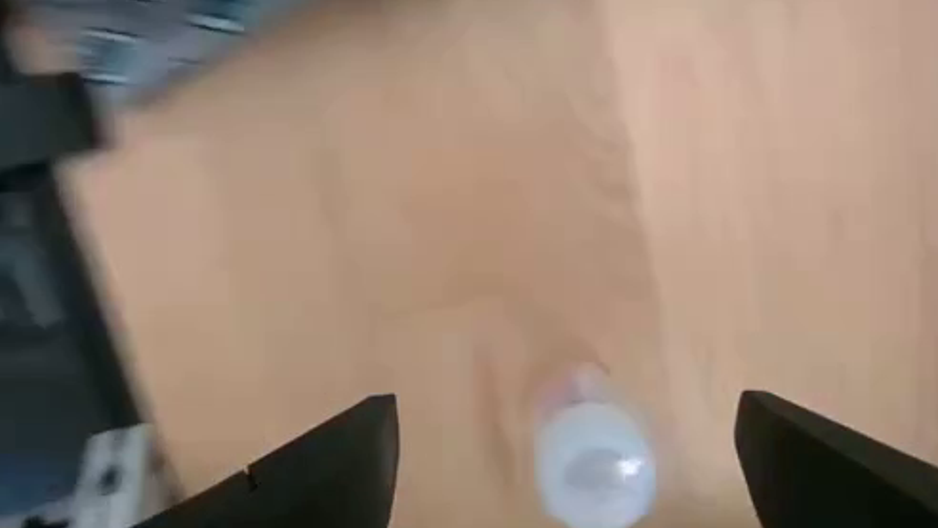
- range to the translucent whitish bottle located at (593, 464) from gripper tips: 12.2 cm
